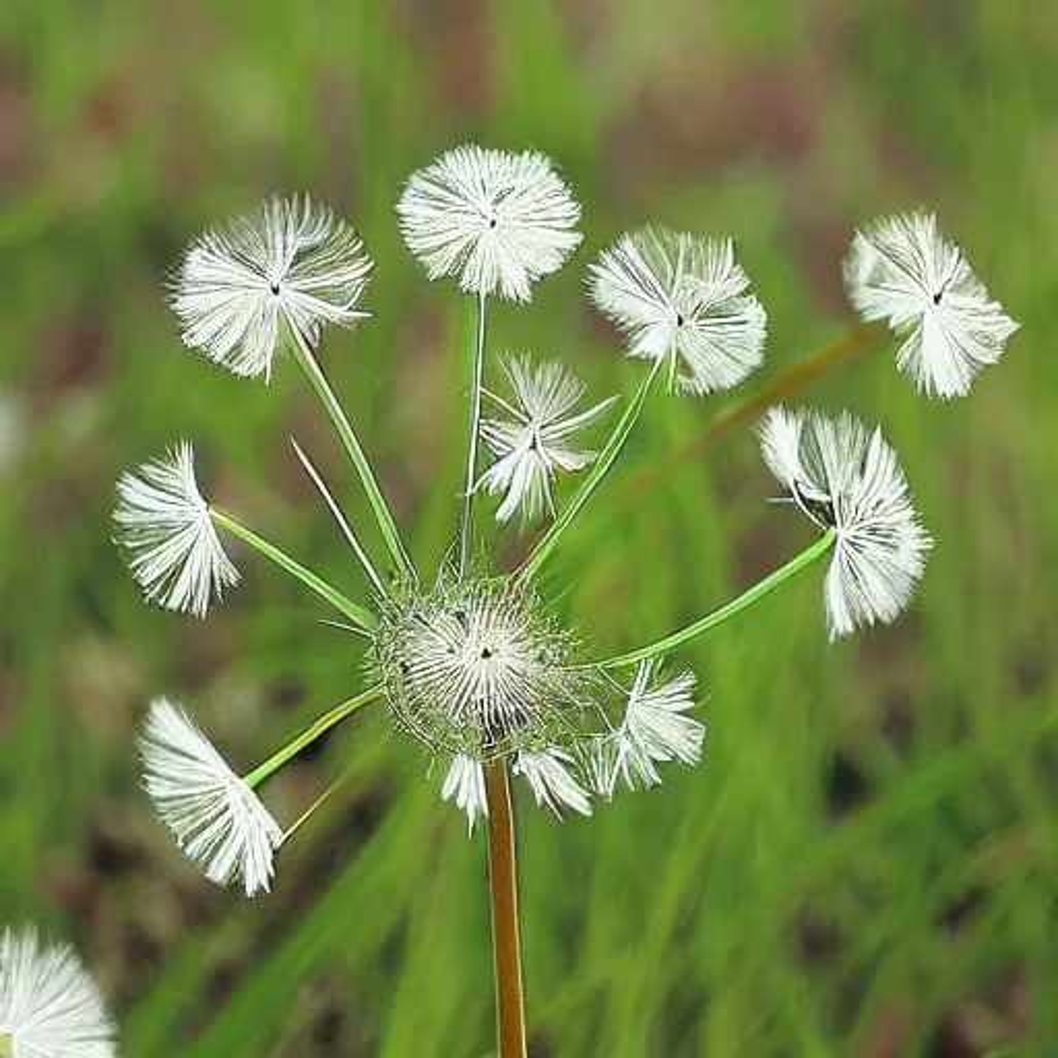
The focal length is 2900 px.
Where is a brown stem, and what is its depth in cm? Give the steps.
Location: (757, 406)
Edges: (618, 501), (881, 325)
Apparent size = √((881 - 618)² + (501 - 325)²) = 316 px
Real size ≈ 2.5 cm
Distance = focal length × real size / apparent size = 2900 × 2.5 / 316 = 22.9 cm
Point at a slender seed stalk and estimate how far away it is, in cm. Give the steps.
Location: (472, 441)
Edges: (461, 575), (482, 294)
Apparent size = √((482 - 461)² + (575 - 294)²) = 282 px
Real size ≈ 1.7 cm
Distance = focal length × real size / apparent size = 2900 × 1.7 / 282 = 17.5 cm
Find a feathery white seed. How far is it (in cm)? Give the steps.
Location: (852, 509)
Edges: (806, 412), (895, 616)
Apparent size = √((895 - 806)² + (616 - 412)²) = 223 px
Real size ≈ 1.4 cm
Distance = focal length × real size / apparent size = 2900 × 1.4 / 223 = 18.2 cm
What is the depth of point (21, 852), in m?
0.262
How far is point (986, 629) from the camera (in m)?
0.294
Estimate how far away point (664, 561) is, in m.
0.273
